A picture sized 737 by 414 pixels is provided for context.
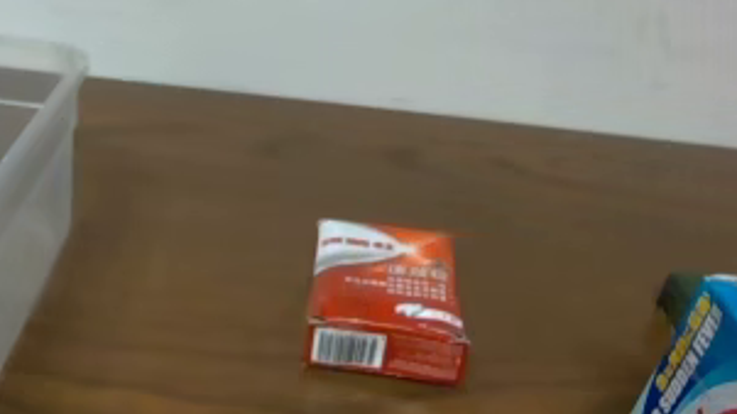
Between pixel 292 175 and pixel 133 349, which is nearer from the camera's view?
pixel 133 349

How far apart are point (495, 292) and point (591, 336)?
5.3cm

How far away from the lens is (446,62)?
0.598 metres

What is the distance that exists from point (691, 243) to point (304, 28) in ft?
0.969

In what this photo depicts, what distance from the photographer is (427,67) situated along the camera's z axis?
0.599 m

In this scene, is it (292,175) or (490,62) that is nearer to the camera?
(292,175)

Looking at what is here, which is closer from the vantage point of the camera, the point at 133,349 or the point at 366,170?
the point at 133,349

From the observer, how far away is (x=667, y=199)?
0.570 m

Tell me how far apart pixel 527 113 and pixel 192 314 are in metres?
0.343

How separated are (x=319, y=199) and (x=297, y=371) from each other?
6.11 inches

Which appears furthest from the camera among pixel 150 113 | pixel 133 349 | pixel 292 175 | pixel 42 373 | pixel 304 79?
pixel 304 79

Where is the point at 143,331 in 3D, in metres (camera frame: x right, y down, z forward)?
(-0.105, 0.058, 0.361)

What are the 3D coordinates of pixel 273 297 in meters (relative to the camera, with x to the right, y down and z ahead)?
(-0.049, 0.046, 0.401)

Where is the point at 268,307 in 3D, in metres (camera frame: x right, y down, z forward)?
(-0.051, 0.050, 0.394)

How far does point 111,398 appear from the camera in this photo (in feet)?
1.060

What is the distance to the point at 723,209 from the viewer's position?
22.52 inches

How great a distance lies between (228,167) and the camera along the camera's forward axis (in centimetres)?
50.6

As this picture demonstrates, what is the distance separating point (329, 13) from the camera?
57.2cm

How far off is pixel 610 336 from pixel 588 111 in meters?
0.251

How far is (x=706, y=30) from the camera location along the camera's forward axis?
0.597 metres

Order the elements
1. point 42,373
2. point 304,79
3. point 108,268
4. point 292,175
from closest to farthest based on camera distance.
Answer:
point 42,373, point 108,268, point 292,175, point 304,79

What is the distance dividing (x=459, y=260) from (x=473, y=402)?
0.373ft

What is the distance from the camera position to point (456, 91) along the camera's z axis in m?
0.612
